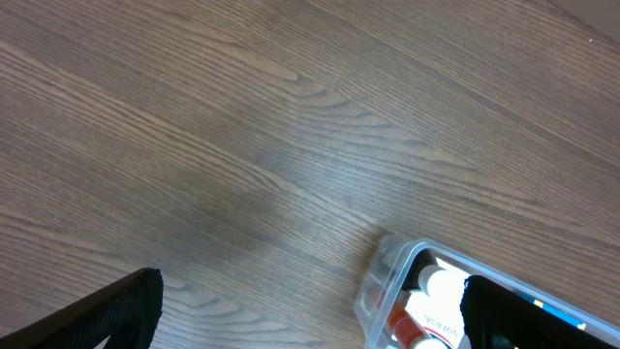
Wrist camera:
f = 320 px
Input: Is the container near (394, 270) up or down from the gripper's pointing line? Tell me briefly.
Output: Move down.
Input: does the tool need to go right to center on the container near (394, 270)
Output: yes
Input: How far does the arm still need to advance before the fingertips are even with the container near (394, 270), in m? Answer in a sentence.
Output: In the gripper's forward direction, the gap from the tips to the container near (394, 270) measures 0.167 metres.
